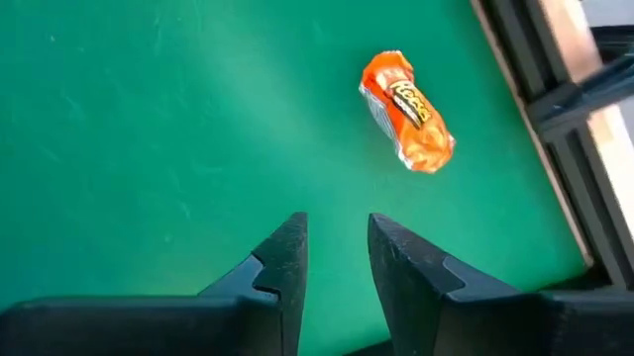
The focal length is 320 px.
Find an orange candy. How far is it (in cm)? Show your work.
Position in the image: (406, 115)
Edge pixels: (373, 58), (437, 168)
Span in pixels = √((437 - 373)² + (168 - 58)²) = 127 px
Real span ≈ 7.6 cm
Distance from the camera = focal length × real span / span in pixels = 320 × 7.6 / 127 = 19.1 cm
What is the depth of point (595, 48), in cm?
18.2
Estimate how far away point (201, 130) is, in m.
0.229
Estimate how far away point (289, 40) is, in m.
0.200
